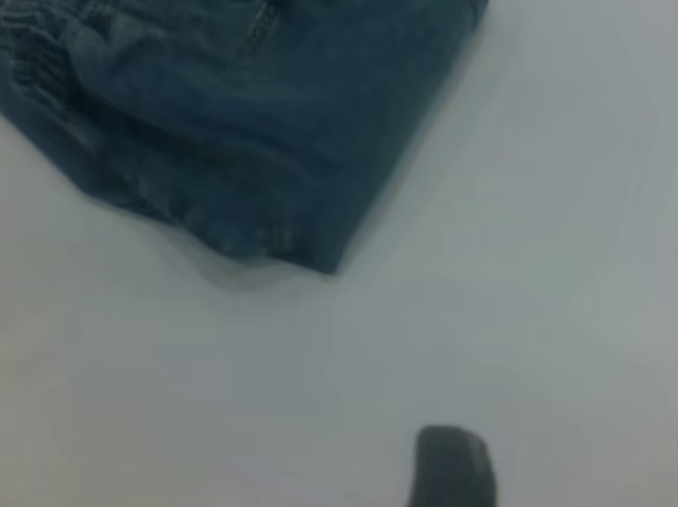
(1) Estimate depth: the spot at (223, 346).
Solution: Around 0.502 m.
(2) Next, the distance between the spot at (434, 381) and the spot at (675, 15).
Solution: Close to 0.296 m.
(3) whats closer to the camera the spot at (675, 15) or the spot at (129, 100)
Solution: The spot at (129, 100) is in front.
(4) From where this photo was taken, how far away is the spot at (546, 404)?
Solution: It's roughly 0.486 m from the lens.
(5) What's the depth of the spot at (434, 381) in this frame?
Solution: Roughly 0.492 m from the viewpoint.
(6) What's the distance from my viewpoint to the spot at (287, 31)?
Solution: That's 0.574 m.
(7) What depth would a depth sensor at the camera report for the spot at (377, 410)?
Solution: Close to 0.483 m.
